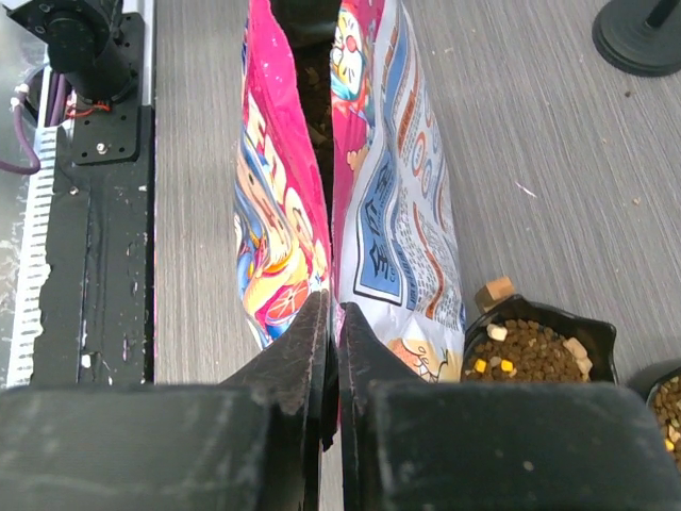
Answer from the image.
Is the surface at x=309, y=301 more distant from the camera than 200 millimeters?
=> No.
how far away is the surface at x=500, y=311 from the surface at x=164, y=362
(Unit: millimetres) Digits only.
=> 300
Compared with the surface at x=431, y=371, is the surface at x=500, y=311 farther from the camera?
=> Yes.
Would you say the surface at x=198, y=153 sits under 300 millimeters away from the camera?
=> No.
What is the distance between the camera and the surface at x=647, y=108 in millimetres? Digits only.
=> 482
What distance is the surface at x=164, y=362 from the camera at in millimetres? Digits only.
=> 420
